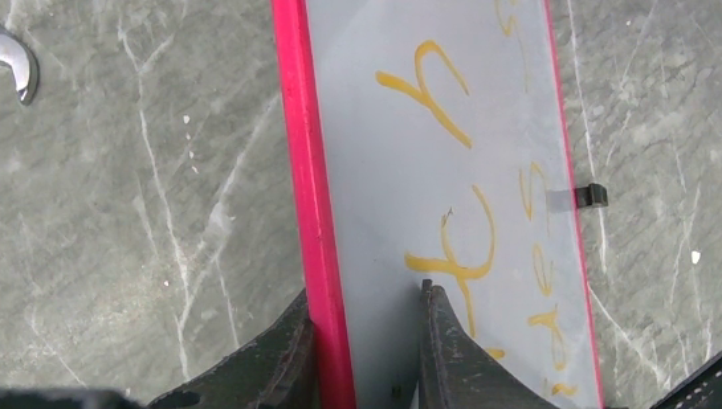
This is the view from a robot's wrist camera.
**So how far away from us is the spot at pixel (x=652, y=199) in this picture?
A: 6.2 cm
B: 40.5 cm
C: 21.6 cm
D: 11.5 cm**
B

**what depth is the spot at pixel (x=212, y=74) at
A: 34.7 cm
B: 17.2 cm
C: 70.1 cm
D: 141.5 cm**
A

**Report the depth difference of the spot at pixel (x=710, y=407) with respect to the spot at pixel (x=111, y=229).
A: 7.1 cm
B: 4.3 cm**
A

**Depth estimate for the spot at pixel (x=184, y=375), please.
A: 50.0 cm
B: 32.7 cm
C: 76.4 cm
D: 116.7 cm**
B

